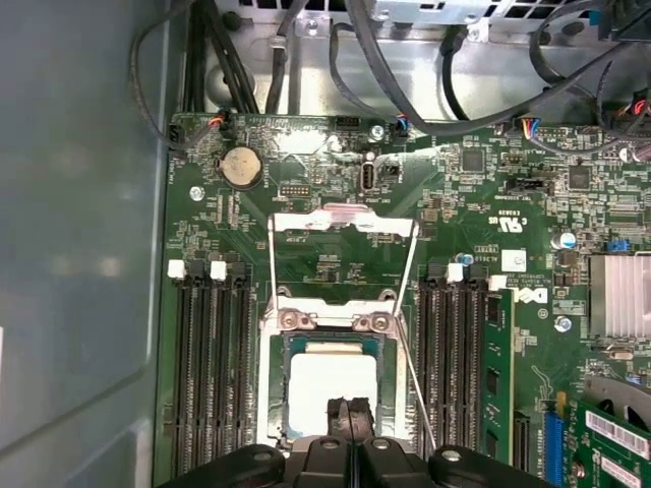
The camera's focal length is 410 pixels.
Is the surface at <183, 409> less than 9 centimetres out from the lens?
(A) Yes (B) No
B
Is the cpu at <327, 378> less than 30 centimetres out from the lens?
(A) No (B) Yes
B
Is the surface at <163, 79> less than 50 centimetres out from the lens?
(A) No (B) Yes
B
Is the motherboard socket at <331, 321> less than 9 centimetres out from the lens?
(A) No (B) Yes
A
